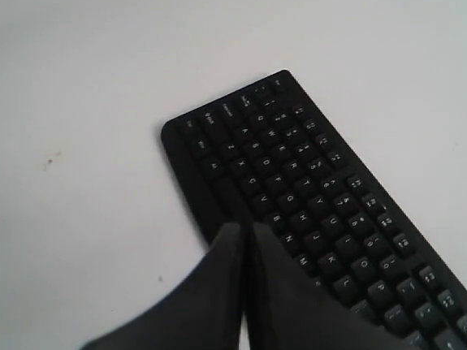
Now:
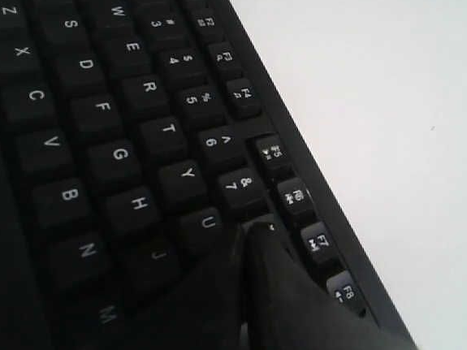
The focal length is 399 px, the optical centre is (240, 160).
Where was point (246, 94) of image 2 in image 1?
[338, 157]
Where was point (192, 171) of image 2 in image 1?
[321, 200]
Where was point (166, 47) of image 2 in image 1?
[295, 144]
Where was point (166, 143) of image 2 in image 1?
[306, 189]
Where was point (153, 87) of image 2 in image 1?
[295, 165]
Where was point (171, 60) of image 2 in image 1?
[299, 150]
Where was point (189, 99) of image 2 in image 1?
[312, 166]
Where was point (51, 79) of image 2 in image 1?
[255, 172]
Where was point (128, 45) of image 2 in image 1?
[280, 148]
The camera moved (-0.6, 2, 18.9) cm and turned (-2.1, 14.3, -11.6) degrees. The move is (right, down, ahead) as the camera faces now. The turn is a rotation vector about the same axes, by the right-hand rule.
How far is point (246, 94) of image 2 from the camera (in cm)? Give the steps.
Match in image 1: (338, 157)
Lens distortion: small
Corrected for the turn = (338, 157) rotated by (2.1, -14.3, 11.6) degrees = (237, 152)
Shift in y = 152 − 94 = 58 px
Pixels from centre = 152 − 160 = -8 px
Depth = (focal length × move down − pixels from centre × move ahead) / shift = (399 × 2 − (-8) × 18.9) / 58 = (798 − (-151.2)) / 58 = 949.2 / 58 = 16.4 cm
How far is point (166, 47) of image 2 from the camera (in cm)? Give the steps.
Match in image 1: (295, 144)
Lens distortion: small
Corrected for the turn = (295, 144) rotated by (2.1, -14.3, 11.6) degrees = (199, 131)
Shift in y = 131 − 47 = 84 px
Pixels from centre = 131 − 160 = -29 px
Depth = (focal length × move down − pixels from centre × move ahead) / shift = (399 × 2 − (-29) × 18.9) / 84 = (798 − (-548.1)) / 84 = 1346.1 / 84 = 16.0 cm
